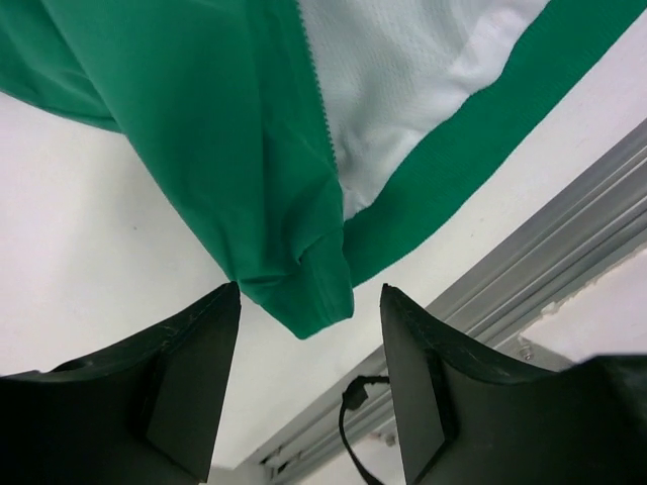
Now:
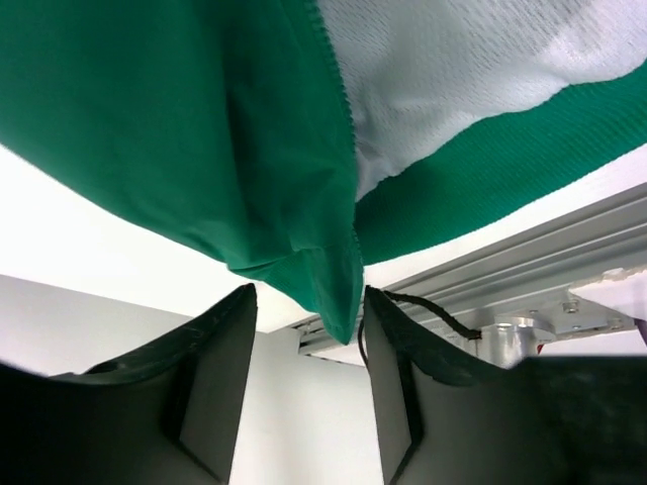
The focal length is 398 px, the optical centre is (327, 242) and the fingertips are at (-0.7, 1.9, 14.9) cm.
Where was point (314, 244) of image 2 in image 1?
[317, 234]
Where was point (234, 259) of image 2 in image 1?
[246, 262]
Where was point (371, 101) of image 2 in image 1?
[348, 138]
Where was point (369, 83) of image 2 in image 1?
[346, 123]
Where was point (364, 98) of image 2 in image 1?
[344, 137]
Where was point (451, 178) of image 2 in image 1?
[410, 190]
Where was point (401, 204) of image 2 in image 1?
[376, 225]
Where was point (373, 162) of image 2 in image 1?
[351, 194]
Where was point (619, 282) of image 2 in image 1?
[555, 316]
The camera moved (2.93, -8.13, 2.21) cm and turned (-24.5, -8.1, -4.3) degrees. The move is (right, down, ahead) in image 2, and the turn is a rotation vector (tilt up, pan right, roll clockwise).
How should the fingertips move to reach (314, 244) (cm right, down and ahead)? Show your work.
In image 1: (317, 234)
Lens distortion: small
Corrected for the turn = (317, 234) rotated by (24.5, 8.1, 4.3) degrees = (384, 51)
Shift in y = 51 − 244 = -193 px
Pixels from centre = 51 − 242 = -191 px
Depth = (focal length × move down − pixels from centre × move ahead) ÷ shift = (398 × (-8.13) − (-191) × 2.21) ÷ (-193) = (-3235.74 − (-422.11)) ÷ (-193) = -2813.63 ÷ (-193) = 14.6 cm
Right of the camera = (x − centre x) × depth ÷ focal length = (314 − 327) × 14.6 ÷ 398 = -0.5 cm
Down from the camera = (y − centre y) × depth ÷ focal length = (244 − 242) × 14.6 ÷ 398 = 0.1 cm
From the fingertips = (right, down, depth) − fingertips = (-0.5, 0.1, 14.6) − (-0.7, 1.9, 14.9) = (0.2, -1.8, -0.3) cm
Between the fingers? maybe
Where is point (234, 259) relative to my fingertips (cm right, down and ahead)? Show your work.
In image 1: (246, 262)
Lens distortion: small
Corrected for the turn = (246, 262) rotated by (24.5, 8.1, 4.3) degrees = (306, 81)
Shift in y = 81 − 259 = -178 px
Pixels from centre = 81 − 242 = -161 px
Depth = (focal length × move down − pixels from centre × move ahead) ÷ shift = (398 × (-8.13) − (-161) × 2.21) ÷ (-178) = (-3235.74 − (-355.81)) ÷ (-178) = -2879.93 ÷ (-178) = 16.2 cm
Right of the camera = (x − centre x) × depth ÷ focal length = (234 − 327) × 16.2 ÷ 398 = -3.8 cm
Down from the camera = (y − centre y) × depth ÷ focal length = (259 − 242) × 16.2 ÷ 398 = 0.7 cm
From the fingertips = (right, down, depth) − fingertips = (-3.8, 0.7, 16.2) − (-0.7, 1.9, 14.9) = (-3.1, -1.2, 1.3) cm
Between the fingers? no
